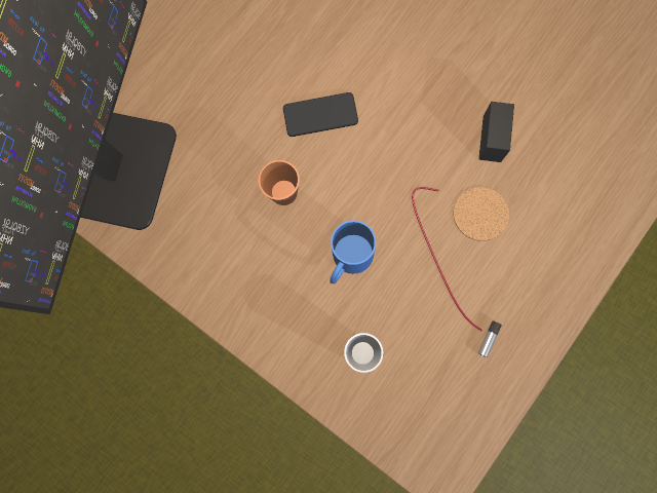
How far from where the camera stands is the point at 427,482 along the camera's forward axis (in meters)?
1.018

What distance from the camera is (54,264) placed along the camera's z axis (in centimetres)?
96.5

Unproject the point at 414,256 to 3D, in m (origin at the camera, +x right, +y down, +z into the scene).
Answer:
(0.161, 0.018, 1.095)

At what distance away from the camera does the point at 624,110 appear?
3.716ft

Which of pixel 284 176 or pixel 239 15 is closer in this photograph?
pixel 284 176

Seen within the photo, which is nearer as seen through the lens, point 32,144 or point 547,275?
point 32,144

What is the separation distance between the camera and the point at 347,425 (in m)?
1.041

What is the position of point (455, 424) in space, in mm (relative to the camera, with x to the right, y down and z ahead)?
(225, 316, 1035)

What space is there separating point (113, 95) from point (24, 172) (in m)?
0.267

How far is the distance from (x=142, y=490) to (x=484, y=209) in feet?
4.986

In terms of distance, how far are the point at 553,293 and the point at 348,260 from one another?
382 millimetres

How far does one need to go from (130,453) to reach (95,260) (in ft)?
2.236

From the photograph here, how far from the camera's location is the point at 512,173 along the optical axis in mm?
1118

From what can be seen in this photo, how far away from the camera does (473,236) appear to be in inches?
43.04

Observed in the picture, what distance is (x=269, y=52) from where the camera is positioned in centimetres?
118.5

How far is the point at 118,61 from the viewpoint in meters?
1.029

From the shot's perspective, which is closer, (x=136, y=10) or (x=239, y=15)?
(x=136, y=10)
